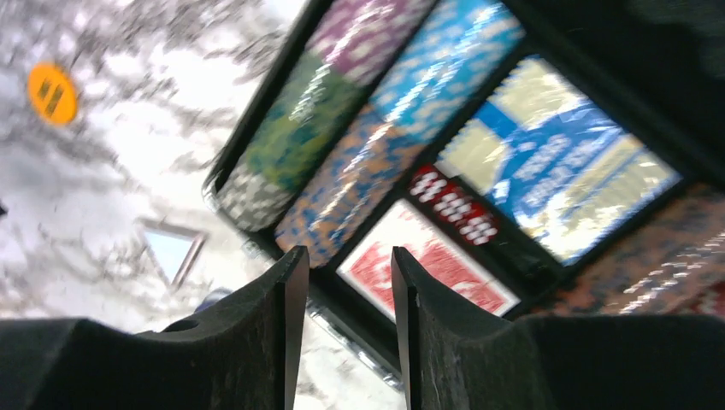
From the look of it, pixel (126, 184) is 308 millimeters from the camera.
The range from the camera to pixel (278, 124) is 201 millimeters.
Along the camera's viewing axis, pixel (167, 15) is 254 millimeters out.
Measured point to point, pixel (167, 15) and pixel (377, 220) are 204 millimeters apart.
Out of pixel (232, 327) and pixel (97, 238), the one further from the camera is pixel (97, 238).
